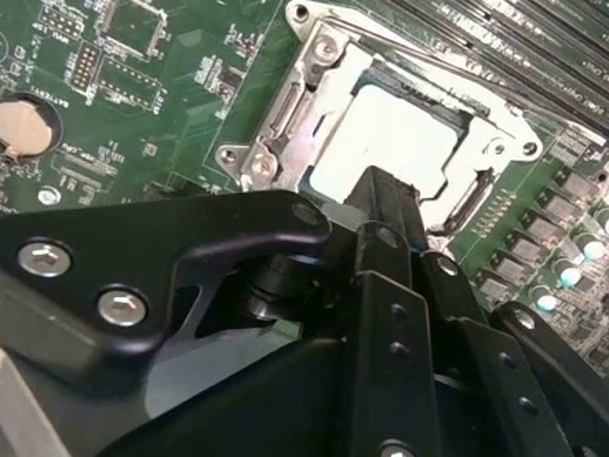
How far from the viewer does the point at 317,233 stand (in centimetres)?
10.9

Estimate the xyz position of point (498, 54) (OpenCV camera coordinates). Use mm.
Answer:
(65, -59, 179)

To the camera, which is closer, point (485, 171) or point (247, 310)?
point (247, 310)

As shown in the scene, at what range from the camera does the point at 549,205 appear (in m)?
0.20

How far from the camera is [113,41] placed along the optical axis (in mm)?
186

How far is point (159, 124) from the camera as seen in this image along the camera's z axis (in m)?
0.20

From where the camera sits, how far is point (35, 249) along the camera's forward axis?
7.4 centimetres

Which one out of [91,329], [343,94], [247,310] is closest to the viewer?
[91,329]

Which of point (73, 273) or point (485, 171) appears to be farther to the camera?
point (485, 171)

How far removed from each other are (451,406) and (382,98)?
0.394 ft

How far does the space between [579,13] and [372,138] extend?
0.08m

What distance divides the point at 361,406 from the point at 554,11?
15.8 centimetres

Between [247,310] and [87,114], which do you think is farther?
[87,114]

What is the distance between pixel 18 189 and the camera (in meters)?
0.21

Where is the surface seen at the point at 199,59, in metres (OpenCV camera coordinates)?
(-0.035, -0.057, 0.187)

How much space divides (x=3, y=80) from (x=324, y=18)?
0.11m

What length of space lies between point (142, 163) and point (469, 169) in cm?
11.9

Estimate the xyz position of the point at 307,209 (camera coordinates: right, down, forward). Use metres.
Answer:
(0.001, -0.004, 0.115)

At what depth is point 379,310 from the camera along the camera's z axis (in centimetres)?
9.0

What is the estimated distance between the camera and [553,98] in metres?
0.19

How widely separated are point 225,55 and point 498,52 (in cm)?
9.2

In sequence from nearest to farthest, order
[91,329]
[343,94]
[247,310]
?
[91,329], [247,310], [343,94]

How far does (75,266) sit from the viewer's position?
74 millimetres
